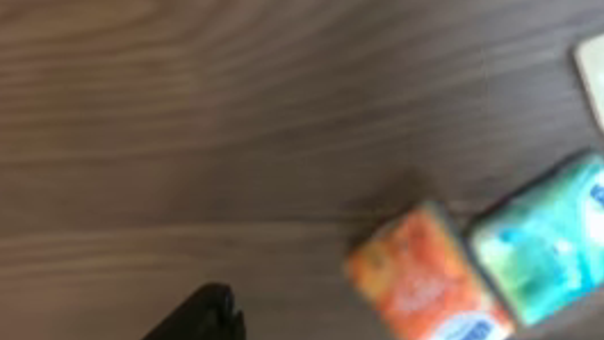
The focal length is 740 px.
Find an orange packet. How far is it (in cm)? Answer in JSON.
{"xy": [411, 270], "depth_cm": 35.1}
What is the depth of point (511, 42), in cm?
37.6
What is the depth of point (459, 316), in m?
0.349
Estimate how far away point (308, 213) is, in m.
0.386
